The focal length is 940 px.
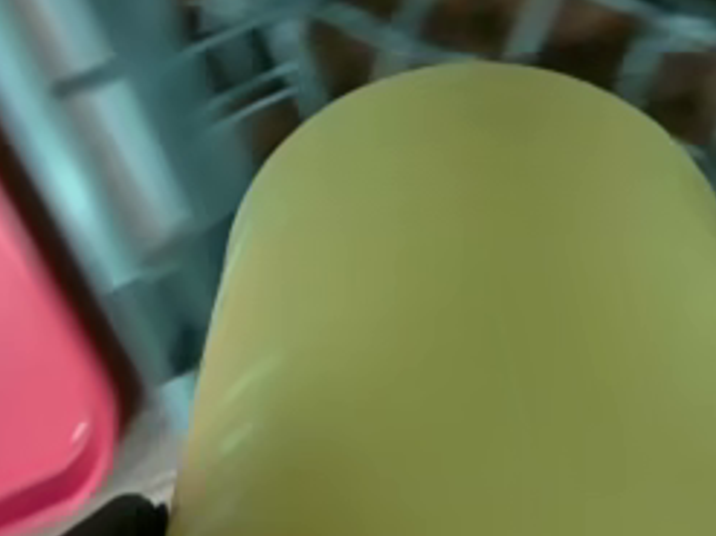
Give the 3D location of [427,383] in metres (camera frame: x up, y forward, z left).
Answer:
(-0.010, 0.081, -0.006)

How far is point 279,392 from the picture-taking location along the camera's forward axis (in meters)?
0.087

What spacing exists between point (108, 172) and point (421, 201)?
7.92 inches

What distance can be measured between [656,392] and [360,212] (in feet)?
0.113

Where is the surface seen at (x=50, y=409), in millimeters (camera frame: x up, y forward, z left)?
(-55, 395, 120)

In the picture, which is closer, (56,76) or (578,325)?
(578,325)

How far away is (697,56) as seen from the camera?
298 mm

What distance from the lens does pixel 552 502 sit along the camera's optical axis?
0.244ft

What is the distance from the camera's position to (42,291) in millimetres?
379

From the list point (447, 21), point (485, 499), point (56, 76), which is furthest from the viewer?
point (447, 21)

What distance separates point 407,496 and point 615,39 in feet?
0.844

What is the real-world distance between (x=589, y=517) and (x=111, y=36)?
247 millimetres

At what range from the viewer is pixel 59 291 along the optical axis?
379 mm

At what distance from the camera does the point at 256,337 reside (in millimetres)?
94

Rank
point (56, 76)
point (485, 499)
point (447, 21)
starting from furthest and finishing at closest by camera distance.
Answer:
point (447, 21)
point (56, 76)
point (485, 499)

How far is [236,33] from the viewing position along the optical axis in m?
0.326

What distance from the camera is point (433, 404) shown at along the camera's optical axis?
80mm

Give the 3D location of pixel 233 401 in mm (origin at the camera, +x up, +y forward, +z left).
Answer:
(-12, 91, 11)

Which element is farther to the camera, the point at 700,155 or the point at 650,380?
the point at 700,155

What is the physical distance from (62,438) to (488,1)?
0.796ft

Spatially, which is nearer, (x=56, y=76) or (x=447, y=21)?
(x=56, y=76)

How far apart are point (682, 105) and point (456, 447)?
259 millimetres

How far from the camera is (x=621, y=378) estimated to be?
8.1cm
